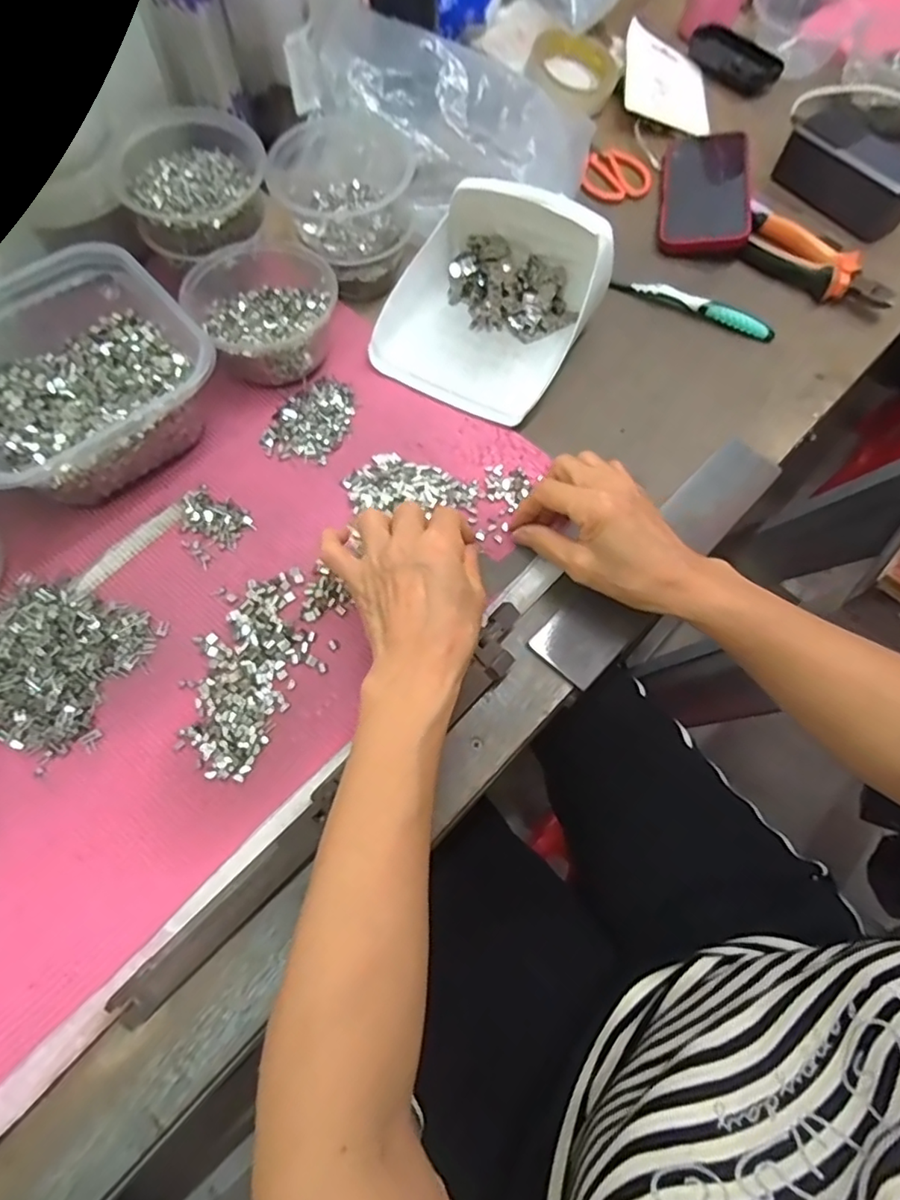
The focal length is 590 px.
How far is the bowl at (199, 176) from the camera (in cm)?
48.2
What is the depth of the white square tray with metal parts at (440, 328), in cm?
47.5
